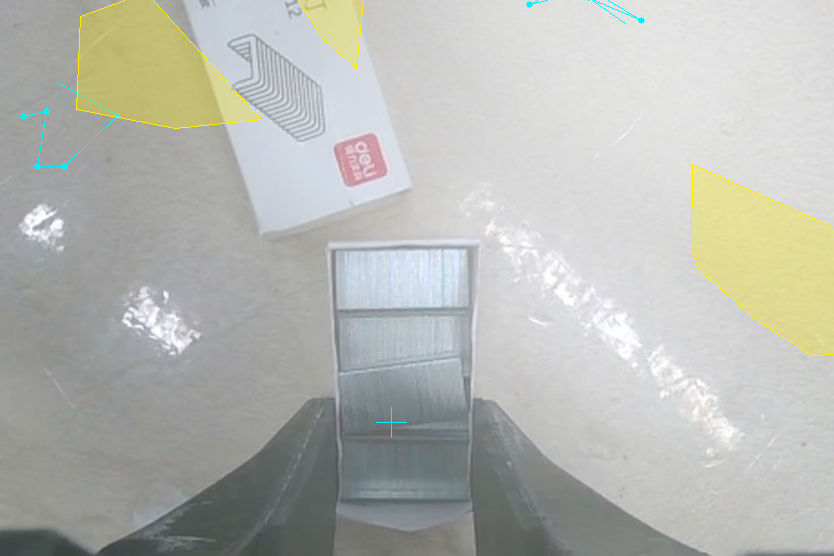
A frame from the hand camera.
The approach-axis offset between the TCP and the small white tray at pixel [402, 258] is 1.9 cm.
